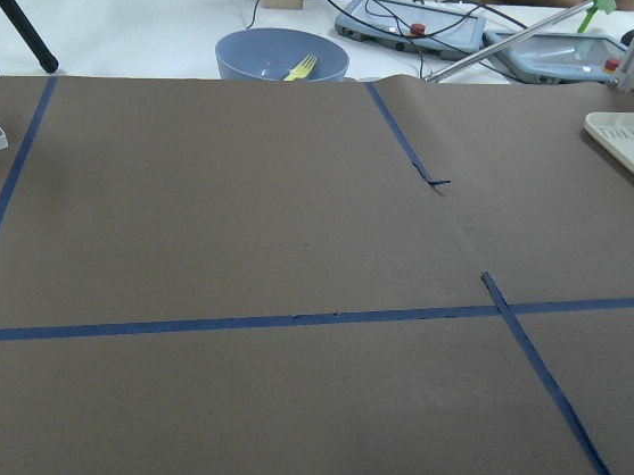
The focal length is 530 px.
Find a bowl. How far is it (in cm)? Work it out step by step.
Pixel: (255, 53)
Endpoints: (215, 52), (347, 56)
Size in pixels = sqrt((347 - 215)^2 + (56 - 52)^2) = 132 px
Actual size: about 19.6 cm
Distance = focal length * actual size / size in pixels = 530 * 19.6 / 132 = 78.7 cm
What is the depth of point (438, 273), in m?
0.44
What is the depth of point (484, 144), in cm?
60.7
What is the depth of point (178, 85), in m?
0.66
